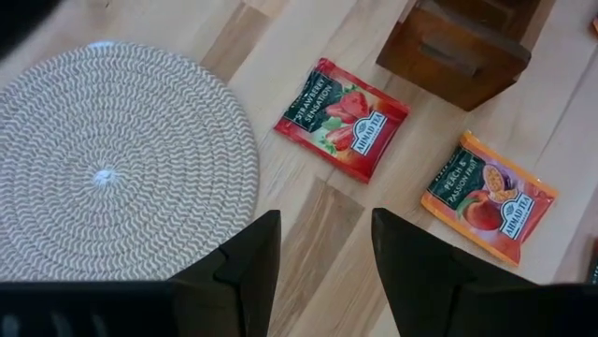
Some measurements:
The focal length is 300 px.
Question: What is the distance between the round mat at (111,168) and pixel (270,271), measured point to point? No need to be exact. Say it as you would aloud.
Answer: seventeen centimetres

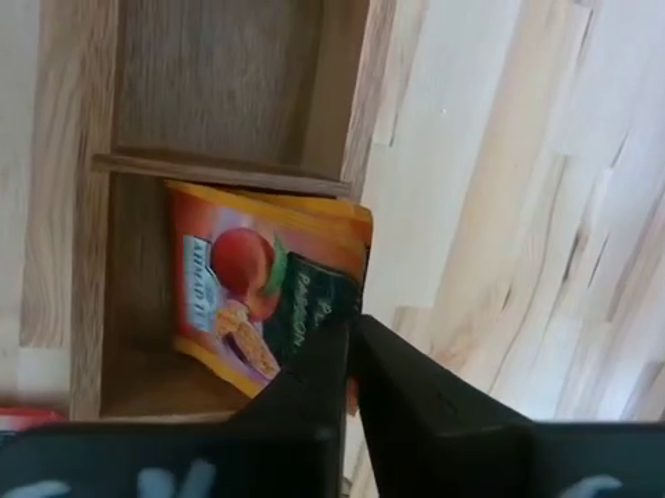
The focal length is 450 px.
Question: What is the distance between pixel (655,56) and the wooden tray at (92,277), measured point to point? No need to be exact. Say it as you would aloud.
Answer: twenty-seven centimetres

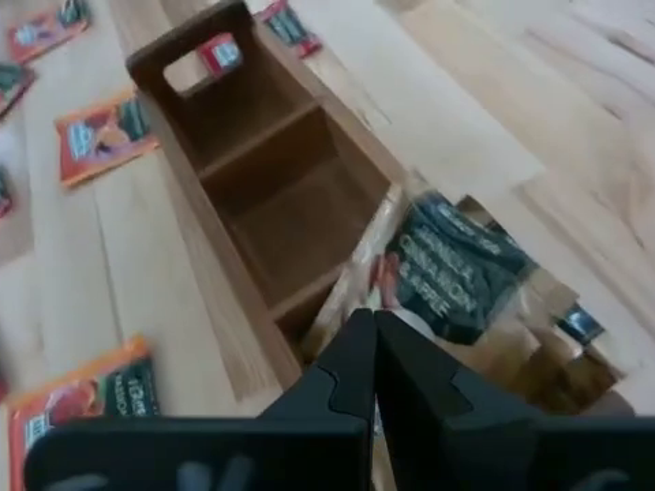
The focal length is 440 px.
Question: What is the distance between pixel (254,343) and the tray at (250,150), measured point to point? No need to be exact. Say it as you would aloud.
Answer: nine centimetres

